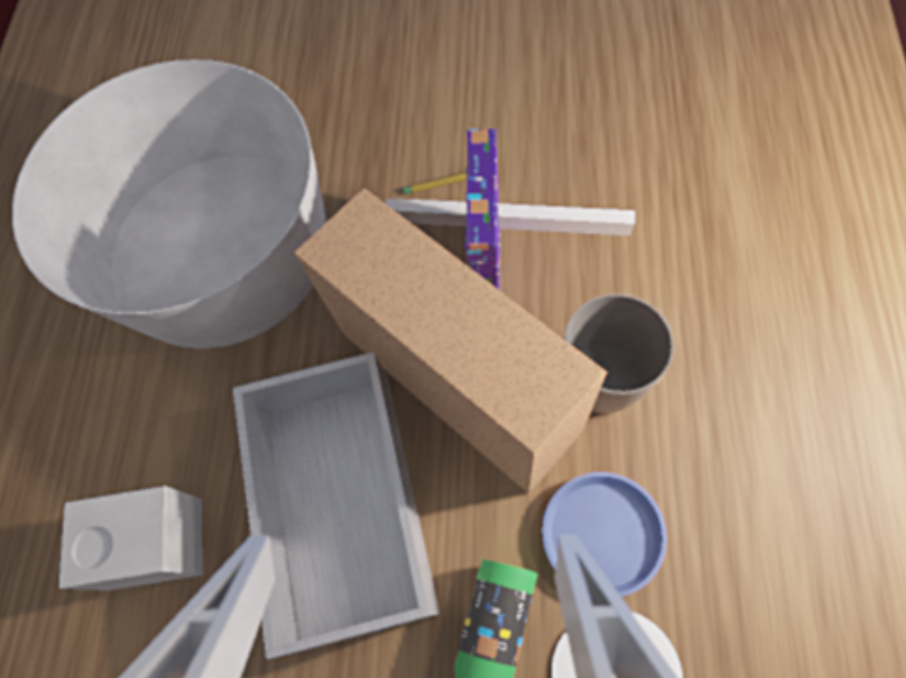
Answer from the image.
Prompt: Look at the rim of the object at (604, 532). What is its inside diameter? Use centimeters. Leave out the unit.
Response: 9.0

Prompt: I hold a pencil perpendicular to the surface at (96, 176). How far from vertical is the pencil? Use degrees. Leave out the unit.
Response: 81

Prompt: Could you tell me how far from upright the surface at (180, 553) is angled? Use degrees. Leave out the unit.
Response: 0

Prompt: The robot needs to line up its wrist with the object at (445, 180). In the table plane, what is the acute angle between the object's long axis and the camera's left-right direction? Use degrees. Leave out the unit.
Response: 14

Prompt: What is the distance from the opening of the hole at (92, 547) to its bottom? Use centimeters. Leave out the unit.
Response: 0.4

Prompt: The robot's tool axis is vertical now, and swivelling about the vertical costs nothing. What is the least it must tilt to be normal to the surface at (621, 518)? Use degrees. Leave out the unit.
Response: 0

